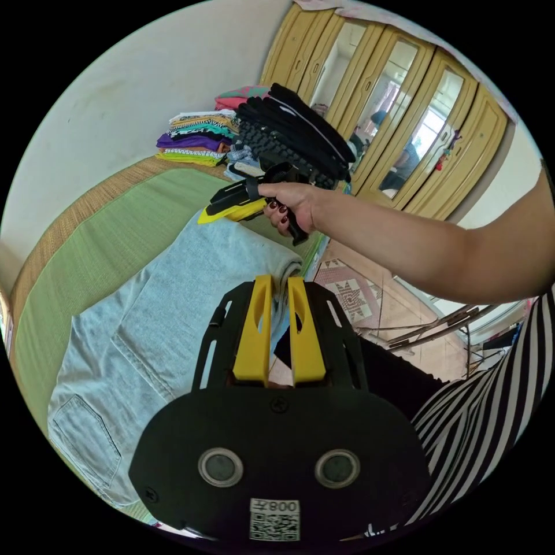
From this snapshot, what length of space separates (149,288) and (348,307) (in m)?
1.093

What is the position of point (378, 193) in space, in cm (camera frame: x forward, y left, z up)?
(110.6, -82.1, 74.8)

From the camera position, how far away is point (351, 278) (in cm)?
120.7

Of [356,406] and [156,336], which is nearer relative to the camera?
[356,406]

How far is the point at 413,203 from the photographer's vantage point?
3.382 ft

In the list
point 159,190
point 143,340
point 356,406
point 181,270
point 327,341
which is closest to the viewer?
point 356,406

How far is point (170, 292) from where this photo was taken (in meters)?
0.254

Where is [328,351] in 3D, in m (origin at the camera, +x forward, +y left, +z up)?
(0.070, -0.022, -0.032)

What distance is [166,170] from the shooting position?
491 mm

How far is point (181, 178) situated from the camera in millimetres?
469

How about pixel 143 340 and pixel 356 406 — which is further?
pixel 143 340

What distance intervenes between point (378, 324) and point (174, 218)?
4.392ft

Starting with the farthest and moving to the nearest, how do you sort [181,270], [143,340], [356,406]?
1. [181,270]
2. [143,340]
3. [356,406]

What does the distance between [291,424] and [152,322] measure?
28.7 cm

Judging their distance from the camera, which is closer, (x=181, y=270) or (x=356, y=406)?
(x=356, y=406)

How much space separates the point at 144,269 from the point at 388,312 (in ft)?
4.963

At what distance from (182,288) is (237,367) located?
10.05 inches

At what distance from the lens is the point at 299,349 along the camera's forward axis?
2.83 inches

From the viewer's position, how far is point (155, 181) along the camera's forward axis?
43.3cm

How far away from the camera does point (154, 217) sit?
35.0 cm

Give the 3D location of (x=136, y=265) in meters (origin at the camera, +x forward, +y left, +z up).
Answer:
(0.273, 0.320, 0.038)

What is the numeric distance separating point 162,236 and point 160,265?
109mm

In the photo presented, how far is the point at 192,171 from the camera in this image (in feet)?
1.674
